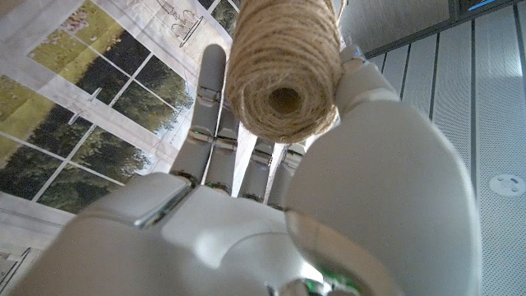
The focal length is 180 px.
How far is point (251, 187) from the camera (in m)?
0.127
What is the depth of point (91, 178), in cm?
36.0
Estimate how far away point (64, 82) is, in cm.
33.7
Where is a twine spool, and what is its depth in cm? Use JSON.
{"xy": [283, 66], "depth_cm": 8.1}
